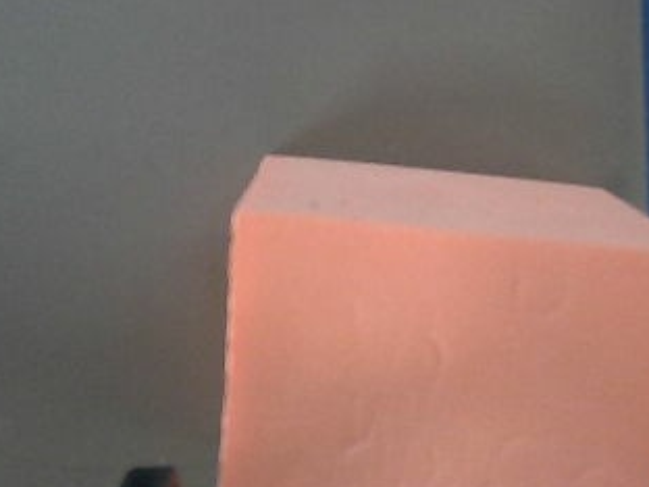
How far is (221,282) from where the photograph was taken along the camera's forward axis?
7.44 inches

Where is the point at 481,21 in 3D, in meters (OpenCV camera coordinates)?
(0.029, -0.041, 0.177)

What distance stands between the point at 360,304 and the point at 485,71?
7.2cm

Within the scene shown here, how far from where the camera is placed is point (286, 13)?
0.584 ft

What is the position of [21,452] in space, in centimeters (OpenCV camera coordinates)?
(-6.0, 4.2, 19.8)

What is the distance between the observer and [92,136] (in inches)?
7.24

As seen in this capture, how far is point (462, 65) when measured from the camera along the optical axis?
7.05 inches

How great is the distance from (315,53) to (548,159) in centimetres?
4.8

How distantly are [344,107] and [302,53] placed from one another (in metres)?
0.01

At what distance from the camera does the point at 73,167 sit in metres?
0.18

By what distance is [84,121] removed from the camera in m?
0.18

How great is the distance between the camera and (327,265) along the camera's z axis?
12.4 cm

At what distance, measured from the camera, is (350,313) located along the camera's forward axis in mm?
125

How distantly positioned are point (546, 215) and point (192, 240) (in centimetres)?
7.9

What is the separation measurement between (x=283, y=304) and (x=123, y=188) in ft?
0.23

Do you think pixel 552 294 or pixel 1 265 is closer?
pixel 552 294

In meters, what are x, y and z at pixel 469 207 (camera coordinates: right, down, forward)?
(0.020, -0.005, 0.135)

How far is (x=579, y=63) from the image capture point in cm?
17.8

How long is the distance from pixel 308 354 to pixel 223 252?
6.4 centimetres

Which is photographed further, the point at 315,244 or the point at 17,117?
the point at 17,117

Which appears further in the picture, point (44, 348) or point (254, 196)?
point (44, 348)
